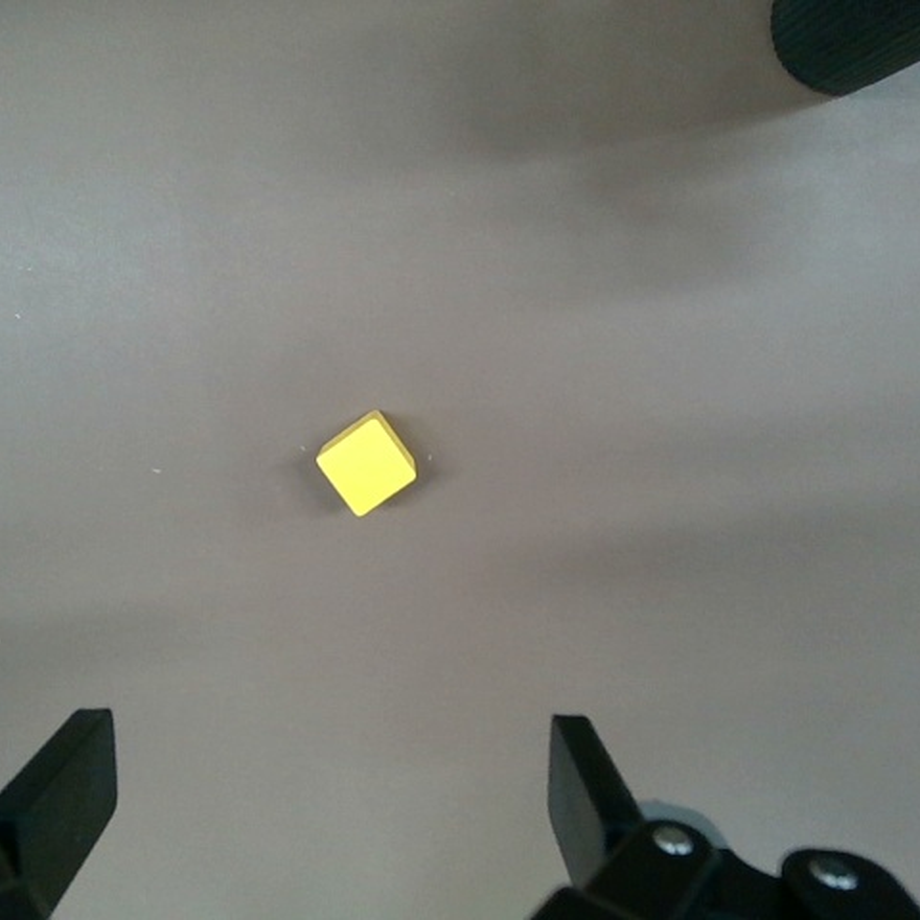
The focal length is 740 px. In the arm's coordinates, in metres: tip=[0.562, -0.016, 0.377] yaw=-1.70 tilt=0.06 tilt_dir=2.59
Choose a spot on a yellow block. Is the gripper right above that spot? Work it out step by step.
Yellow block: pixel (365, 460)
Where the gripper would land: (378, 471)
Offset right in the image ~ -0.009 m
Offset up in the image ~ 0.007 m
Image right, in the arm's axes = (cos(yaw), sin(yaw)) = (cos(-1.70), sin(-1.70)) = (-0.129, -0.992)
Image up, in the arm's axes = (-sin(yaw), cos(yaw)) = (0.992, -0.129)
Move = offset right * image right + offset up * image up = -0.009 * (-0.129, -0.992) + 0.007 * (0.992, -0.129) = (0.008, 0.008) m
Target = tip + move = (0.562, -0.016) + (0.008, 0.008) = (0.570, -0.008) m
Distance to move = sqrt(0.008**2 + 0.008**2) = 0.011 m
Lined up (within 0.02 m)? 0.011 < 0.02, so yes
